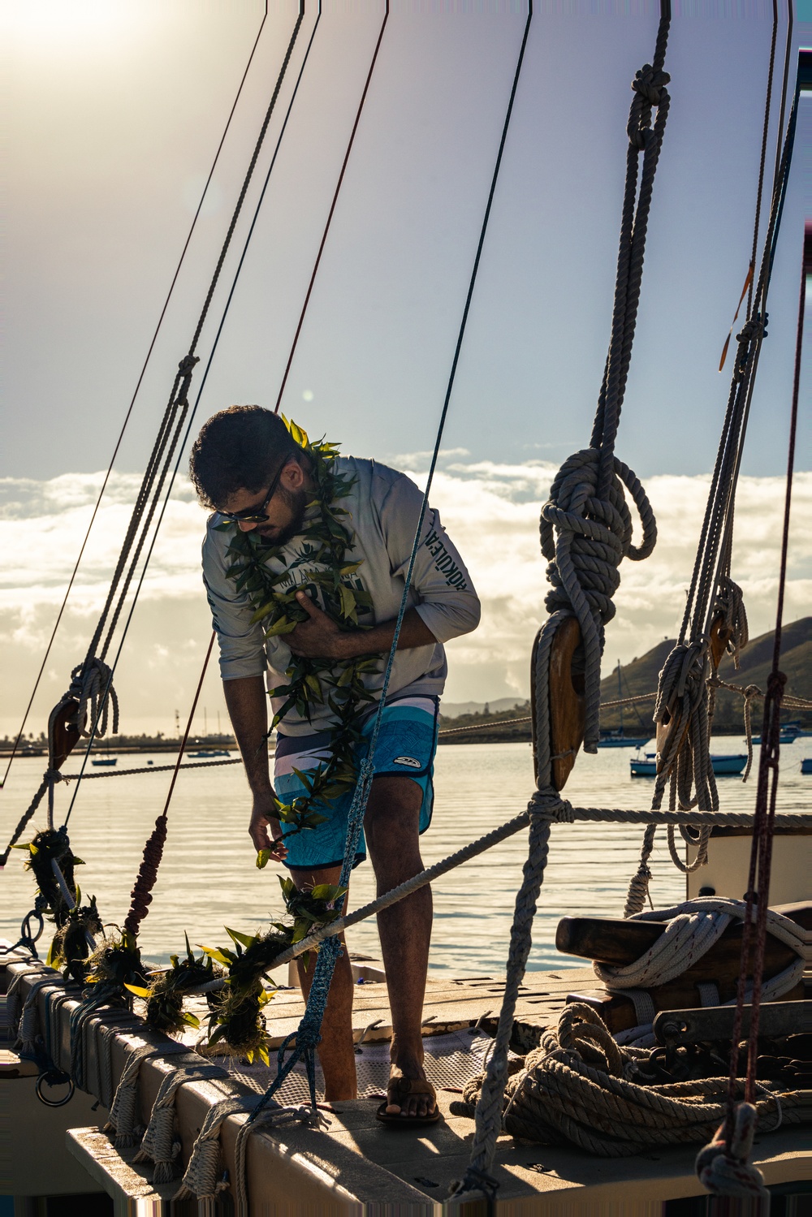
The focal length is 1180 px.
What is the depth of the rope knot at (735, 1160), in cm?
144.9
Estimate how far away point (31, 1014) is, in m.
4.023
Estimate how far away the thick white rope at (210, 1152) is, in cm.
234.6
